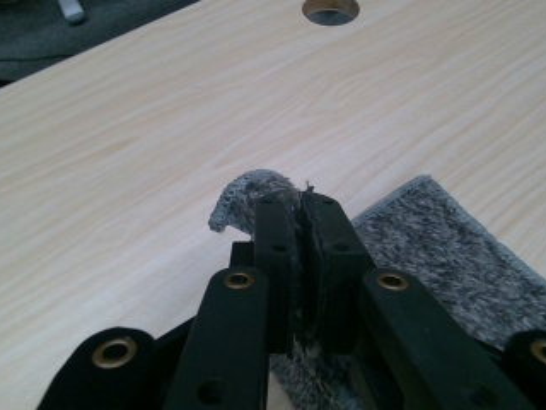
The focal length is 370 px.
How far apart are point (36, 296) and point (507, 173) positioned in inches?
11.45

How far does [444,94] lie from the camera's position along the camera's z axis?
270 millimetres

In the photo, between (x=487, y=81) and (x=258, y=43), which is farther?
(x=258, y=43)

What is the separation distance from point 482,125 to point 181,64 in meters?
0.228

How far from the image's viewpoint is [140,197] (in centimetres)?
23.5

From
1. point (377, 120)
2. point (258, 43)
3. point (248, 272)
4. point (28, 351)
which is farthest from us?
point (258, 43)

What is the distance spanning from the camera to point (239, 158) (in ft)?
0.812

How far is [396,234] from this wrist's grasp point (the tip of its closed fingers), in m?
0.121

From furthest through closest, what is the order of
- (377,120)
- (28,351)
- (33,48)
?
(33,48), (377,120), (28,351)

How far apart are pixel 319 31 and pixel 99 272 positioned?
25.2 centimetres

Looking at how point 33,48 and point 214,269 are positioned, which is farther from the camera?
point 33,48

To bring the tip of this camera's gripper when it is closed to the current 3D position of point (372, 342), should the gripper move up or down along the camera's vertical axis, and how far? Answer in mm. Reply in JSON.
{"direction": "down", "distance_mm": 20}

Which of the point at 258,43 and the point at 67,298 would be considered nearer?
the point at 67,298

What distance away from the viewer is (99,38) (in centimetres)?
131.6

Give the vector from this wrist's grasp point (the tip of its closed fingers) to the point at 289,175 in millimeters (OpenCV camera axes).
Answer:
(4, -27, 126)

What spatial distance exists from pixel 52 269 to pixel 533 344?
22.9cm

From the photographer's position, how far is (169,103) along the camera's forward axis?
10.83 inches

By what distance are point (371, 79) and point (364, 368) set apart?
24.9 cm

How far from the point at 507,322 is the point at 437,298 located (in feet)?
0.114

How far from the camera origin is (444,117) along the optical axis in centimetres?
25.9

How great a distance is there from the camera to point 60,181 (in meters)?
0.243

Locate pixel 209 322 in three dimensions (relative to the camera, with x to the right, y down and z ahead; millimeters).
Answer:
(-11, 19, 61)

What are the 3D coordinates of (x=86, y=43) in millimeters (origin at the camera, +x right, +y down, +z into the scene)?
(-671, -579, 1303)

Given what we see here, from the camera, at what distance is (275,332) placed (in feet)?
0.266

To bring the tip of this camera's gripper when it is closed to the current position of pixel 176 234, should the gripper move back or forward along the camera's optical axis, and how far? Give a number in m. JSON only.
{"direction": "forward", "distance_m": 0.107}

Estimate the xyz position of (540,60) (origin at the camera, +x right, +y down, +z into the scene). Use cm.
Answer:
(20.2, -10.9, 28.4)

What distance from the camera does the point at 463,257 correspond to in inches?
8.16
